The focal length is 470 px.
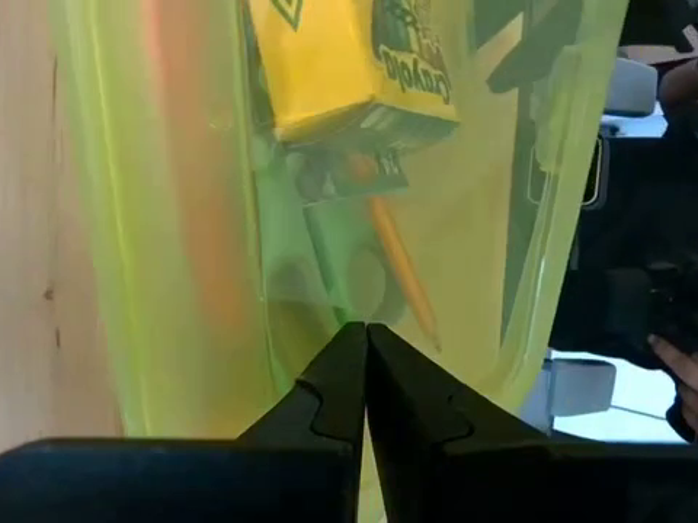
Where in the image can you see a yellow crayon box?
(348,66)

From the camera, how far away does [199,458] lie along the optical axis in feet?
0.111

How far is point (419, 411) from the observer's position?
67mm

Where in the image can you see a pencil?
[402,276]

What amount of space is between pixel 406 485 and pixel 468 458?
0.082 feet

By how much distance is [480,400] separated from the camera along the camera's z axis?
7.0 centimetres

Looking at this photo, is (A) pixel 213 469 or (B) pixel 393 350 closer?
(A) pixel 213 469

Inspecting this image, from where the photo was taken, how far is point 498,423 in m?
0.063

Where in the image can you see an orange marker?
[188,175]

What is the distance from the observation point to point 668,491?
0.123 feet

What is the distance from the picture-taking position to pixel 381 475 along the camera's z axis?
88 millimetres

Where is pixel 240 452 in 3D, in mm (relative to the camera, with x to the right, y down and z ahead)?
(-8, 14, 34)

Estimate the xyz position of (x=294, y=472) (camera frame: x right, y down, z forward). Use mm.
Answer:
(-4, 16, 35)

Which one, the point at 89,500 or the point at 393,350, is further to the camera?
the point at 393,350

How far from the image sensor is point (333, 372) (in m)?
0.078

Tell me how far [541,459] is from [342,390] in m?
0.038

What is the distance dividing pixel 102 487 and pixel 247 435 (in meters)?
0.026

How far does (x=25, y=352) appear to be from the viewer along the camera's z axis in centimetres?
12.0
